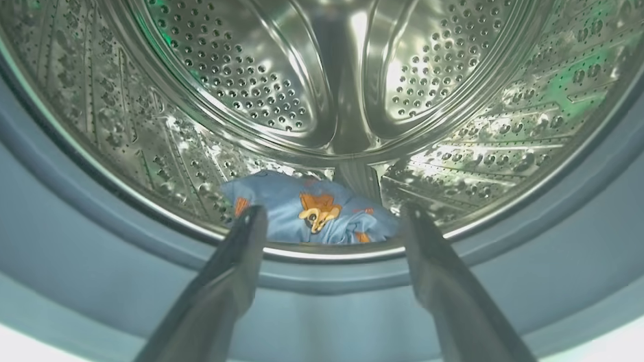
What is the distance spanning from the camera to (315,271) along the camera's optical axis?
0.20 m

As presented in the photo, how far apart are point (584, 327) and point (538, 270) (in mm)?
27

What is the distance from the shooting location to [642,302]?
0.12 meters

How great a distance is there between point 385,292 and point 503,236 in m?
0.07

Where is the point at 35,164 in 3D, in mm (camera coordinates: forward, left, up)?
(162, 135, 8)

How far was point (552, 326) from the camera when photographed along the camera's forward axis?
0.14m

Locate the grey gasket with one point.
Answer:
(7,187)

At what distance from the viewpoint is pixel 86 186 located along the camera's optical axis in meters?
0.18

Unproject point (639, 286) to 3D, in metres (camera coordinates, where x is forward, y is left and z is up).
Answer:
(0.119, -0.118, -0.040)

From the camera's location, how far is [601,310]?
0.421ft

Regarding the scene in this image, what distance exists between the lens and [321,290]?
196 millimetres

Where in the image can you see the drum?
[247, 49]

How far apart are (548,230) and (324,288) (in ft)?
0.39

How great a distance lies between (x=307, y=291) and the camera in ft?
0.64

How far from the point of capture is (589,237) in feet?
0.46
